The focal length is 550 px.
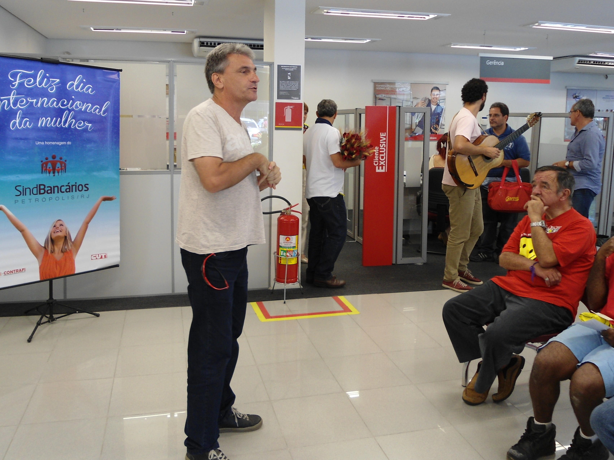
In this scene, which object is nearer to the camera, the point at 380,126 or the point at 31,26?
the point at 380,126

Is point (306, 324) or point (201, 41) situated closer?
point (306, 324)

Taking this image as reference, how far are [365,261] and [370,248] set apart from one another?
5.8 inches

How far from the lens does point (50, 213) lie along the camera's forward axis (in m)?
3.83

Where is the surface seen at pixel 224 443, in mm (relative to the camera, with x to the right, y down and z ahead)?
(-379, 978, 2496)

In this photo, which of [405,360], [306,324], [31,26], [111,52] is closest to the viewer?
[405,360]

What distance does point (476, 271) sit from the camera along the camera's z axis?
5775mm

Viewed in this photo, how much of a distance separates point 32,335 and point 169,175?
5.37 ft

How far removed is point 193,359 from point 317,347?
156 centimetres

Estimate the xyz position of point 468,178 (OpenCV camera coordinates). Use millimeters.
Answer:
(1351, -431, 4583)

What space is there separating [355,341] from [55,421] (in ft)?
6.28

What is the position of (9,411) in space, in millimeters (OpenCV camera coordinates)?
(-1494, 910, 2716)

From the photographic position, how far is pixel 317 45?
9.18 m

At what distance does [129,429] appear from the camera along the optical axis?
2585mm

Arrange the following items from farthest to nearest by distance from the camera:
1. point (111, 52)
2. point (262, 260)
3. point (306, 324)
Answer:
point (111, 52) > point (262, 260) > point (306, 324)

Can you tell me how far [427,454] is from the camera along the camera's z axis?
244 centimetres

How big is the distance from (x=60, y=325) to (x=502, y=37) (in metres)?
7.23

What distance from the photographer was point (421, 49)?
9.51 meters

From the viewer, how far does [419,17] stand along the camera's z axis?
21.7 ft

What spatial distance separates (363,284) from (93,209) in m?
2.49

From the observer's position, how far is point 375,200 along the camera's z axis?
229 inches

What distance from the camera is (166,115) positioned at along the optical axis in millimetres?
4476

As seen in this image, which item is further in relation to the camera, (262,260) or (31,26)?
(31,26)
